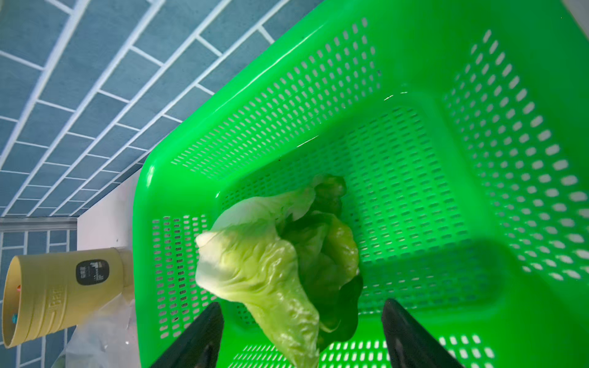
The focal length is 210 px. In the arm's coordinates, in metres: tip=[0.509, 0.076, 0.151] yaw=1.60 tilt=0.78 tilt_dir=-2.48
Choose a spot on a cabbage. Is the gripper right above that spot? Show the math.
Cabbage: pixel (255, 264)
Going straight down, the gripper lands at: (355, 269)
Offset right in the image ≈ -0.054 m
Offset up in the image ≈ 0.009 m
Image right, in the arm's axes = (cos(yaw), sin(yaw)) = (cos(1.60), sin(1.60)) = (-0.029, 1.000)
Image up, in the arm's axes = (-sin(yaw), cos(yaw)) = (-1.000, -0.029)
Move = offset right × image right + offset up × image up = -0.054 × (-0.029, 1.000) + 0.009 × (-1.000, -0.029) = (-0.007, -0.054) m
New position = tip + move = (0.509, 0.076) + (-0.007, -0.054) = (0.502, 0.022) m
Length of the move = √((-0.007)² + (-0.054)²) = 0.054 m
Lined up (within 0.02 m)? 0.054 ≥ 0.02, so no
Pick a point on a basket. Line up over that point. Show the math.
Basket: pixel (414, 48)
Going straight down, the gripper lands at: (355, 269)
Offset right in the image ≈ 0.055 m
Offset up in the image ≈ 0.170 m
Image right, in the arm's axes = (cos(yaw), sin(yaw)) = (cos(1.60), sin(1.60)) = (-0.029, 1.000)
Image up, in the arm's axes = (-sin(yaw), cos(yaw)) = (-1.000, -0.029)
Move = offset right × image right + offset up × image up = 0.055 × (-0.029, 1.000) + 0.170 × (-1.000, -0.029) = (-0.172, 0.050) m
New position = tip + move = (0.509, 0.076) + (-0.172, 0.050) = (0.337, 0.126) m
Length of the move = √((-0.172)² + 0.050²) = 0.179 m
Lined up before moving (within 0.02 m)? 0.179 ≥ 0.02, so no
